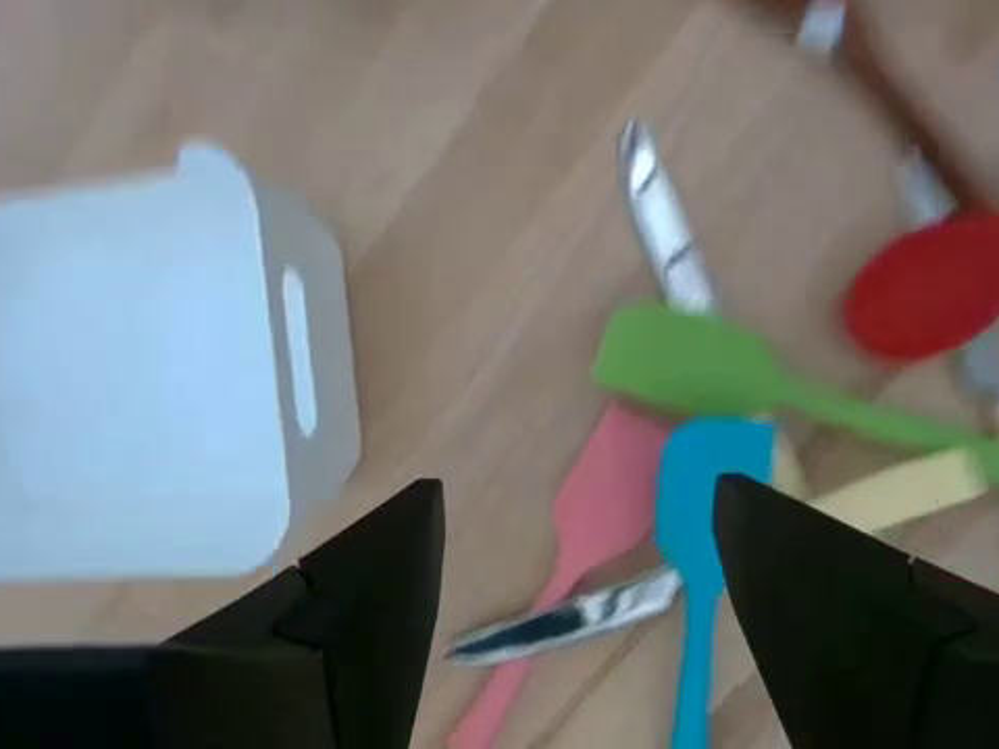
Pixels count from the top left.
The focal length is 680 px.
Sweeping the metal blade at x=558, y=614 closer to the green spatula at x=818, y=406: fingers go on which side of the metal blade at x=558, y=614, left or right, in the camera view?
Left
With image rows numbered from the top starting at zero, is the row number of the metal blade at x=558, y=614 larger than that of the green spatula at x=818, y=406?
Yes
